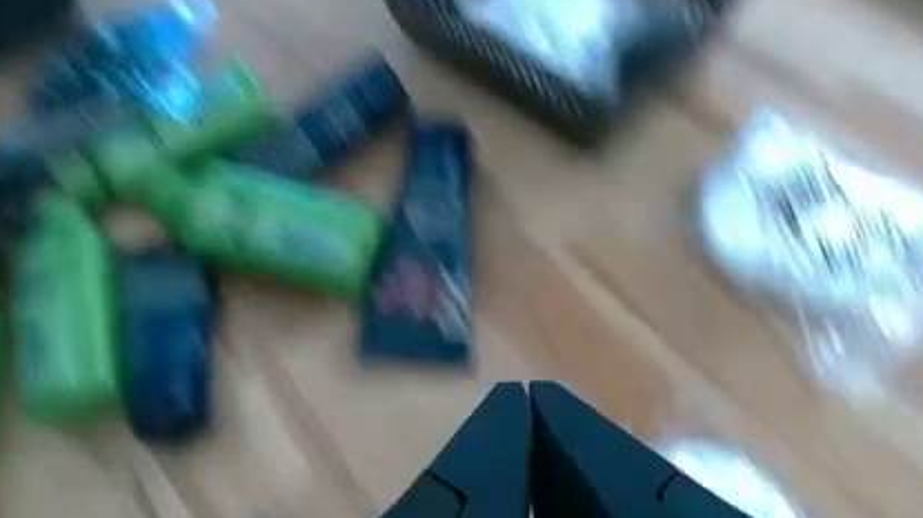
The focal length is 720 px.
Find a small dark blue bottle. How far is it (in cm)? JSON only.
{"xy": [170, 305], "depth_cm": 27.8}
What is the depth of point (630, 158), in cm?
31.7
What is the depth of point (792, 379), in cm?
26.2
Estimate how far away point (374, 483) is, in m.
0.257
